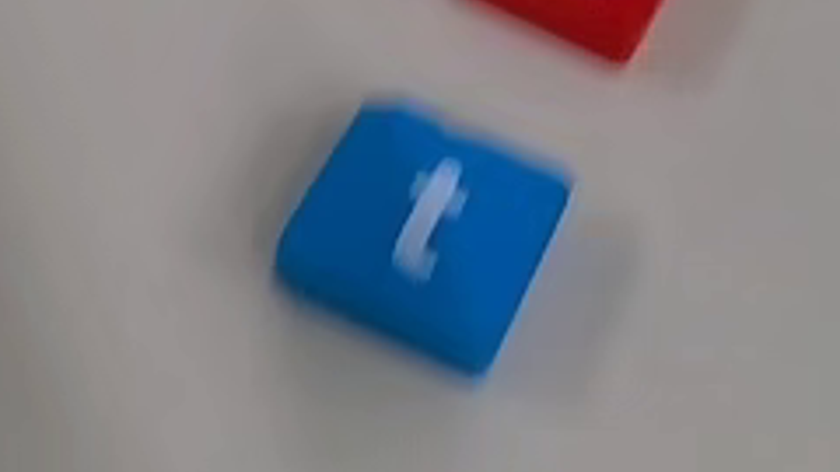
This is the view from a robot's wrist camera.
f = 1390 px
(1) Do you know how wide the blue block is?
Solution: around 3.3 cm
(2) What's the z-distance of the blue block from the camera?
Solution: around 18.8 cm
